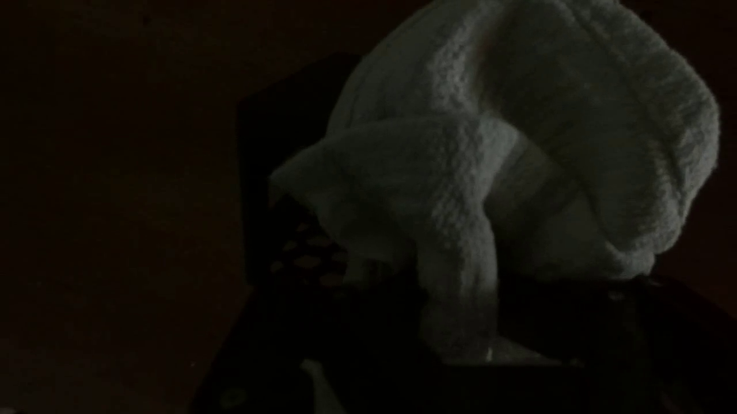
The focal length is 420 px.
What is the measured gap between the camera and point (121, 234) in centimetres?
33.5

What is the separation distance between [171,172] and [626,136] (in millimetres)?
298

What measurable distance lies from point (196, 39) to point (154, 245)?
15.9cm

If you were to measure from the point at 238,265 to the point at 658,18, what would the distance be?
1.027 feet

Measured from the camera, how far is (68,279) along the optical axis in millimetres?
355

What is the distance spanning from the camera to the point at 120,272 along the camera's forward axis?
343 mm

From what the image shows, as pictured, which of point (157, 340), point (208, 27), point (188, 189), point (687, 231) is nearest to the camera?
point (687, 231)

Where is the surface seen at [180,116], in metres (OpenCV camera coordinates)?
(-0.136, -0.067, 0.303)

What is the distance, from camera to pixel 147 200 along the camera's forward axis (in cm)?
32.3

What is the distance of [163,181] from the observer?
31.7cm

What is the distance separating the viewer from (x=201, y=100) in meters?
0.297

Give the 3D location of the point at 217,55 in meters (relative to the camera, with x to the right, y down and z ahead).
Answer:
(-0.104, -0.105, 0.288)

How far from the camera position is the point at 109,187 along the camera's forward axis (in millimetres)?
327

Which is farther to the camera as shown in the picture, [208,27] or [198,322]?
[198,322]

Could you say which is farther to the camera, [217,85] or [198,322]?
[198,322]

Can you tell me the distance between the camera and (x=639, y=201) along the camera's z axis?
10.2cm

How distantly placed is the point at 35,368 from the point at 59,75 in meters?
0.264

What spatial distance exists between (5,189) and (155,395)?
0.693ft

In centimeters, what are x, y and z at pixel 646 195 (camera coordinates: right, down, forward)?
(6.6, -0.3, 10.1)

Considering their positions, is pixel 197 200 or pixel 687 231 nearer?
pixel 687 231

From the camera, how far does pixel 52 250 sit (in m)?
0.351

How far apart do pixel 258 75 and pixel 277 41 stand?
2.5 cm

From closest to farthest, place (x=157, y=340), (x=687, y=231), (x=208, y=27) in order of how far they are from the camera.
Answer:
(x=687, y=231) < (x=208, y=27) < (x=157, y=340)
